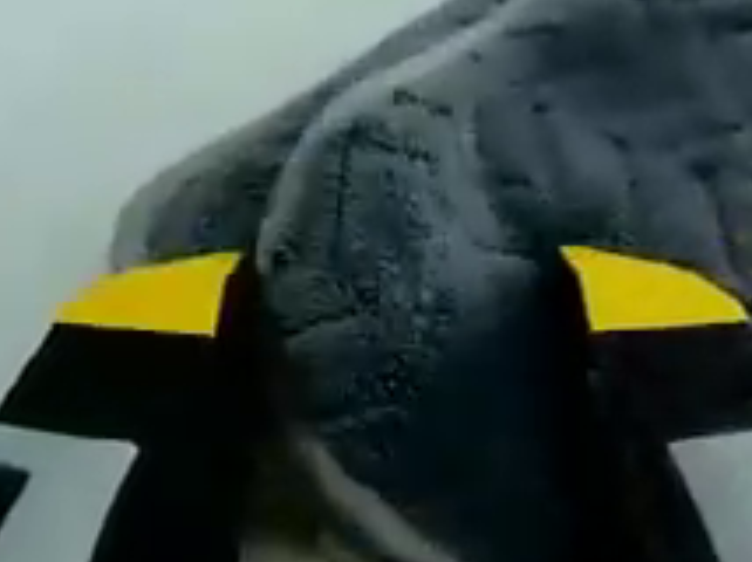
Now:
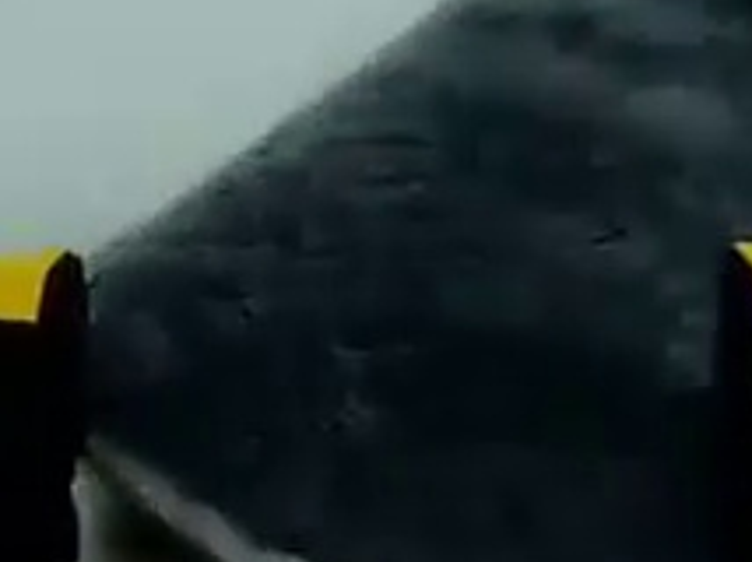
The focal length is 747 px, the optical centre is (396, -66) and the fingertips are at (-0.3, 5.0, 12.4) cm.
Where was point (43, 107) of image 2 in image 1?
[140, 20]
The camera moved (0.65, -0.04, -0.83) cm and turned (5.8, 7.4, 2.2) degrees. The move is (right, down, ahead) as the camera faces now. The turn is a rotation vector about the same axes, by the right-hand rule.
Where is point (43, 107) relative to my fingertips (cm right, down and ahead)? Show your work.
In image 1: (140, 20)
Lens distortion: too large to triangulate
Depth by eye ~ 23.5 cm
Right of the camera ~ -12.3 cm
Down from the camera ~ 6.0 cm
From the fingertips = (right, down, depth) - fingertips = (-12.3, 6.0, 23.5) - (-0.3, 5.0, 12.4) = (-12.0, 1.0, 11.1) cm
Between the fingers? no
